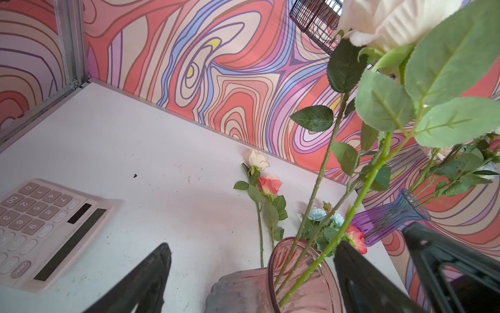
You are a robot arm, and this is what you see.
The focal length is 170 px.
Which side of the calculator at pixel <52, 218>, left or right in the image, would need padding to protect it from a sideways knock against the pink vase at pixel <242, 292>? right
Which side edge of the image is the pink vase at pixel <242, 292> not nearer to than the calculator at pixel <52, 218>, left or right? left
